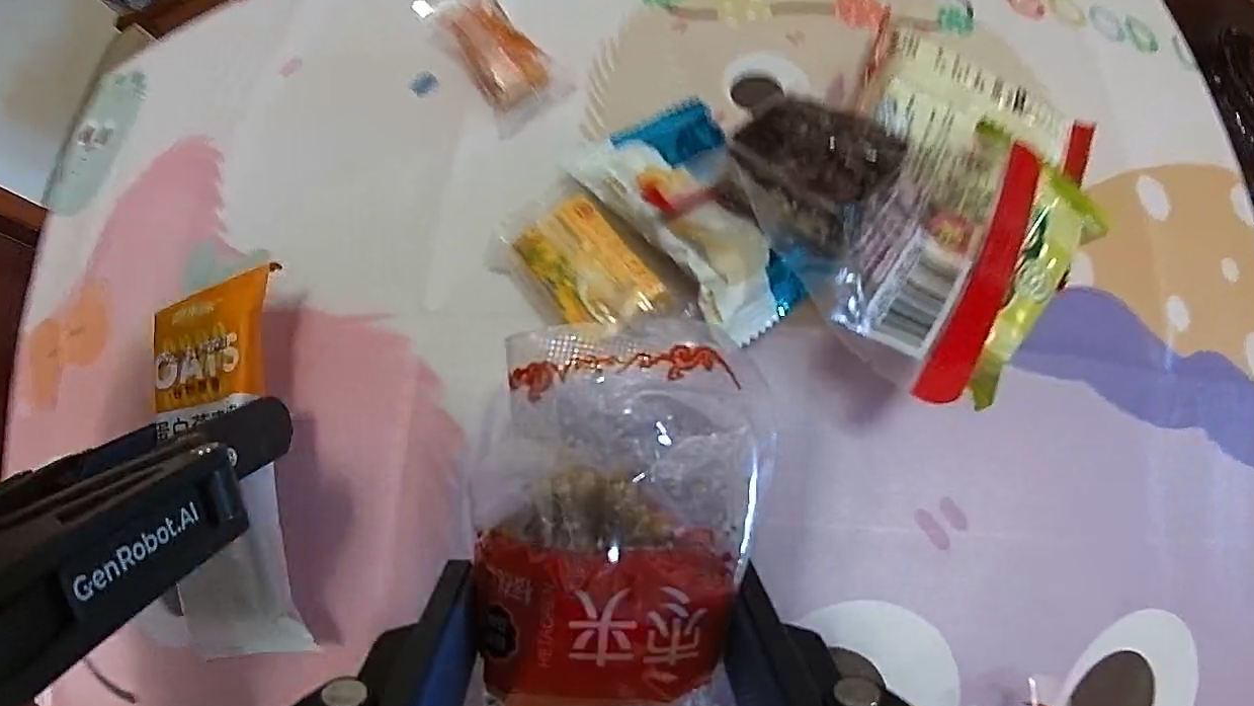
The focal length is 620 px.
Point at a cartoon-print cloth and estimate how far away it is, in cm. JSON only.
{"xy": [1098, 528], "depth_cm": 13.6}
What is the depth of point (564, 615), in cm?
9.7
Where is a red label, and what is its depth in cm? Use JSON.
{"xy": [637, 624], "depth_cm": 9.6}
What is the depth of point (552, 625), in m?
0.10
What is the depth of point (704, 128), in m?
0.17
